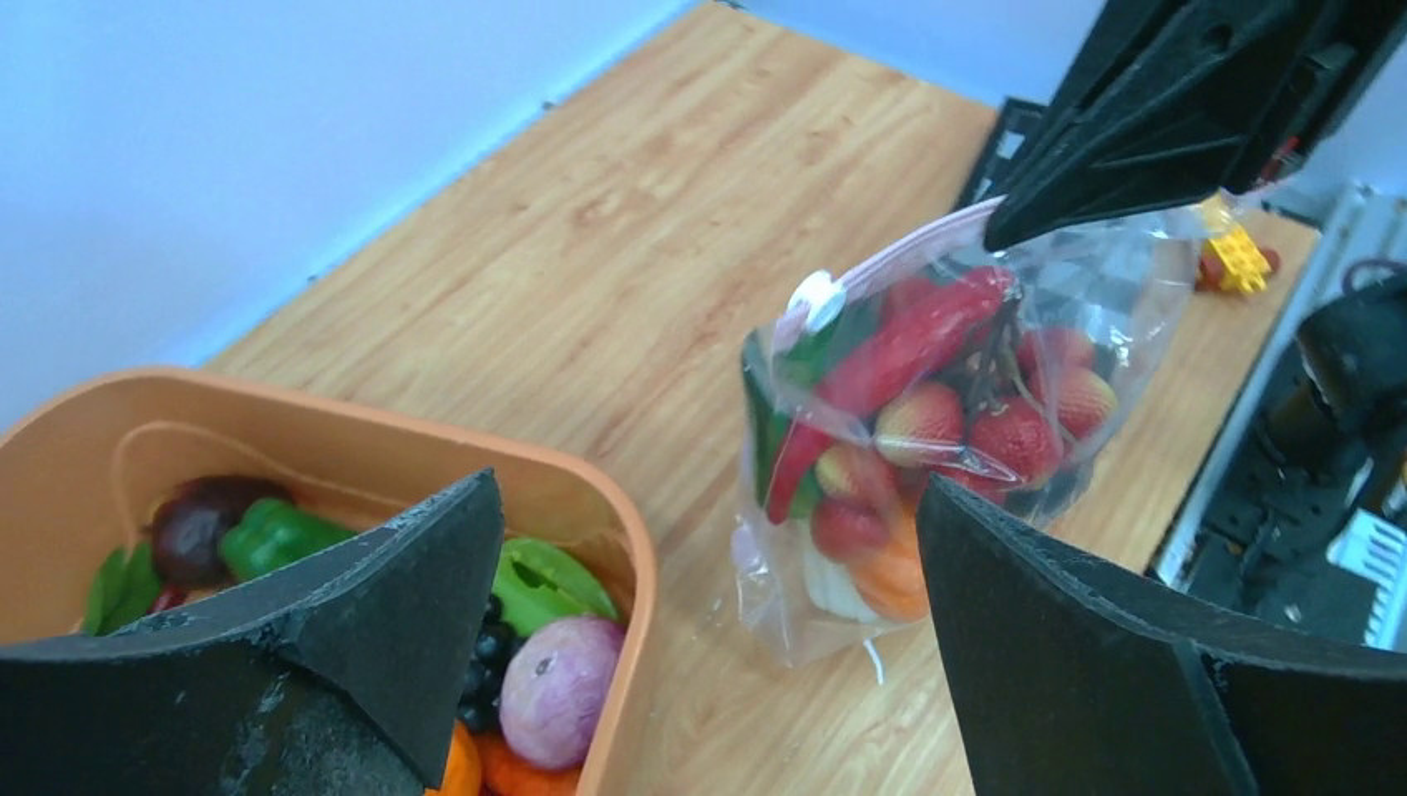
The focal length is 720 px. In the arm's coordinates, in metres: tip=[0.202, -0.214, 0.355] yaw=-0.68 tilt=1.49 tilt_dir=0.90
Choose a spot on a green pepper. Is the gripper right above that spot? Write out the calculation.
Green pepper: pixel (281, 534)
Going straight down, the gripper lands at: (765, 750)
Error right in the image ≈ -0.277 m
Error up in the image ≈ 0.100 m
Image right, in the arm's axes = (cos(yaw), sin(yaw)) = (cos(-0.68), sin(-0.68)) = (0.778, -0.629)
Image up, in the arm's axes = (-sin(yaw), cos(yaw)) = (0.629, 0.778)
Move = error right × image right + error up × image up = -0.277 × (0.778, -0.629) + 0.100 × (0.629, 0.778) = (-0.153, 0.252) m
Target = tip + move = (0.202, -0.214) + (-0.153, 0.252) = (0.049, 0.038) m
Length of the move = √((-0.153)² + 0.252²) = 0.295 m
Lined up (within 0.02 m)? 0.295 ≥ 0.02, so no
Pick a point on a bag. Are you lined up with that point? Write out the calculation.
Bag: pixel (959, 364)
Going straight down, the gripper lands at: (765, 750)
Error right in the image ≈ 0.083 m
Error up in the image ≈ 0.090 m
Image right, in the arm's axes = (cos(yaw), sin(yaw)) = (cos(-0.68), sin(-0.68)) = (0.778, -0.629)
Image up, in the arm's axes = (-sin(yaw), cos(yaw)) = (0.629, 0.778)
Move = error right × image right + error up × image up = 0.083 × (0.778, -0.629) + 0.090 × (0.629, 0.778) = (0.121, 0.018) m
Target = tip + move = (0.202, -0.214) + (0.121, 0.018) = (0.323, -0.196) m
Length of the move = √(0.121² + 0.018²) = 0.122 m
Lined up (within 0.02 m)? 0.122 ≥ 0.02, so no
